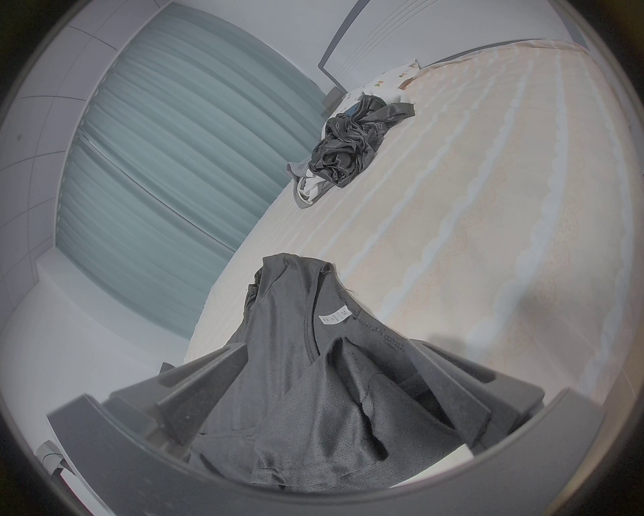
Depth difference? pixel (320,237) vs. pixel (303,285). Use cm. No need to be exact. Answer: 6
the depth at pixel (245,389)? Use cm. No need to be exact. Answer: 22
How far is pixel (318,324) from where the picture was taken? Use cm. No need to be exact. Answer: 20
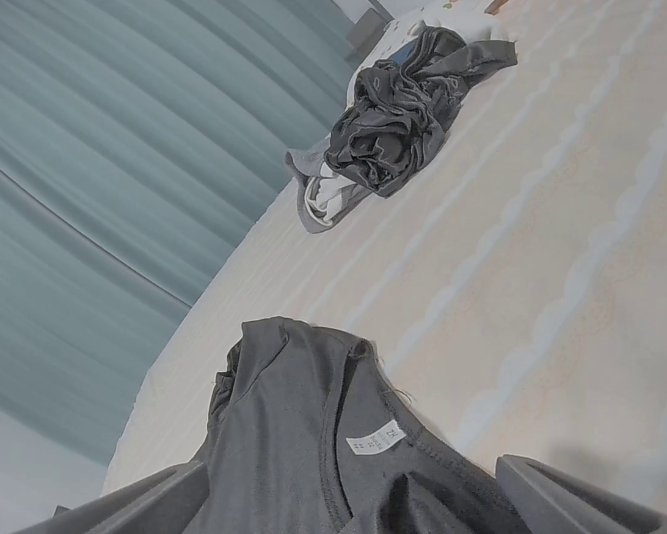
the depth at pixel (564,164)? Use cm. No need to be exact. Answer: 19
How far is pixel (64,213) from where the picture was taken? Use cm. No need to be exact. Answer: 136
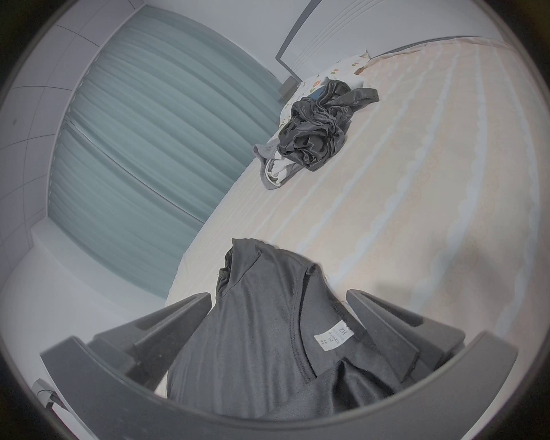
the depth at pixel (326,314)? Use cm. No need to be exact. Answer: 13
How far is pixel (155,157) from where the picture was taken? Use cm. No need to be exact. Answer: 118
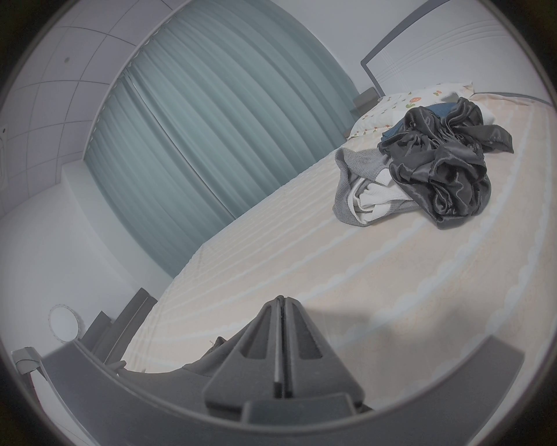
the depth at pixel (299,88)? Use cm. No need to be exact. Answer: 103
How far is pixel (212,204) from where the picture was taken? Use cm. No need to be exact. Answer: 151
